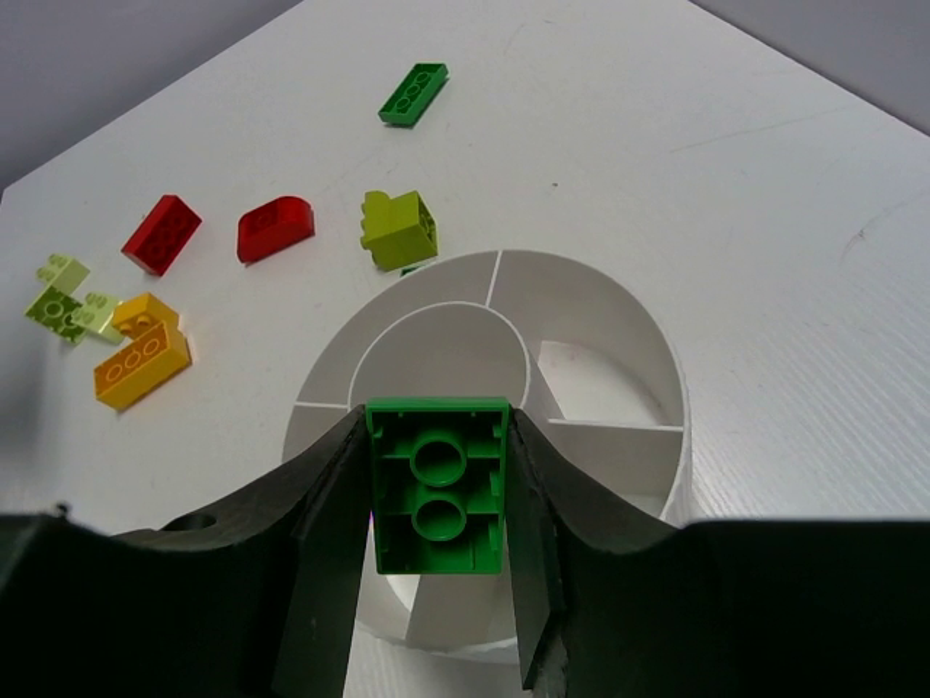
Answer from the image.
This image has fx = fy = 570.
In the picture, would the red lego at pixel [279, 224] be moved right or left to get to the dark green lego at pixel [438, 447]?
right
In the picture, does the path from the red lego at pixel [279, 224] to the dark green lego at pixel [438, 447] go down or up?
down
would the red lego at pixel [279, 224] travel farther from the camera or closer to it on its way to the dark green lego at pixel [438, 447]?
closer
